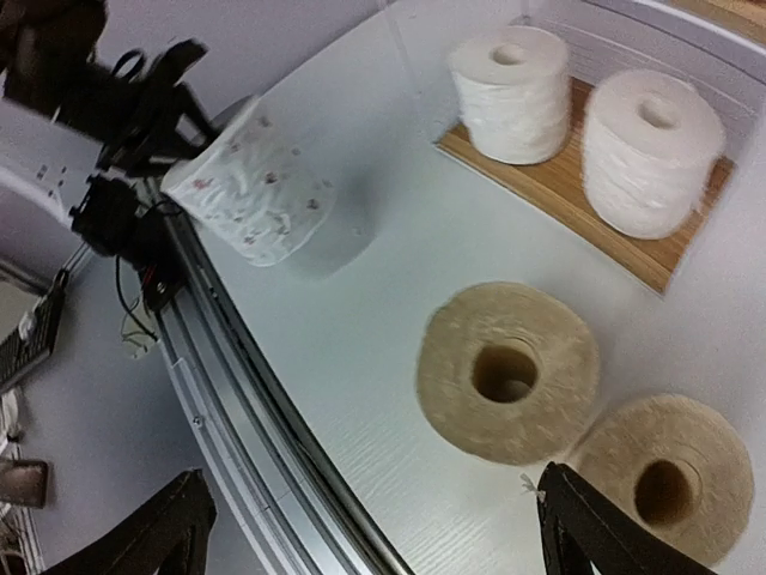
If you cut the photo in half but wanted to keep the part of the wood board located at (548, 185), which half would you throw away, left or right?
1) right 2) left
2
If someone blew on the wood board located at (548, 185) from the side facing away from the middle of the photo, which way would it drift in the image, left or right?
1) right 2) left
2
